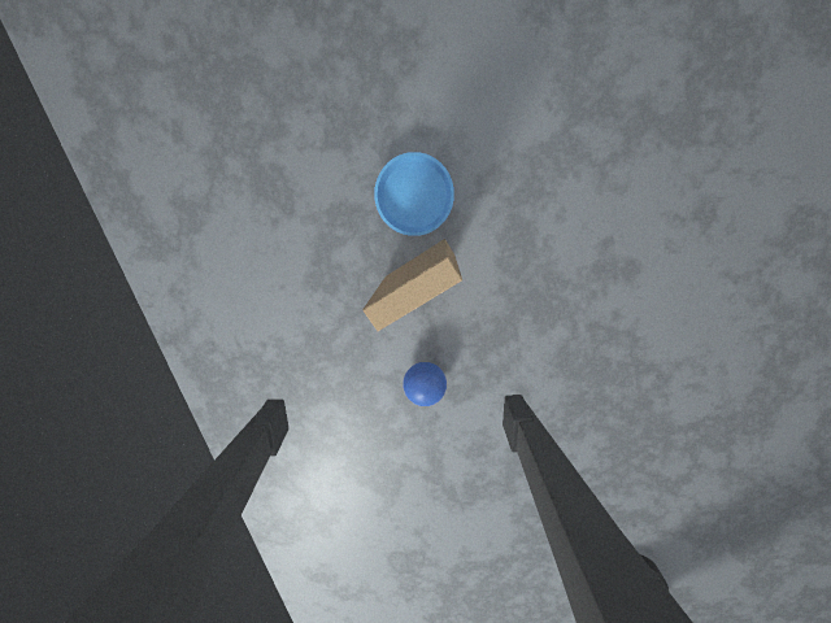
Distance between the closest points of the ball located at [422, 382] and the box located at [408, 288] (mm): 70
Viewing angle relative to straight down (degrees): 17
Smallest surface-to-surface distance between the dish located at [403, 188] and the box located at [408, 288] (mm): 12
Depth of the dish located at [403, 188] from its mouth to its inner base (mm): 12
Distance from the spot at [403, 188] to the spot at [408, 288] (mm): 129
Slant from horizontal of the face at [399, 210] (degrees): 1
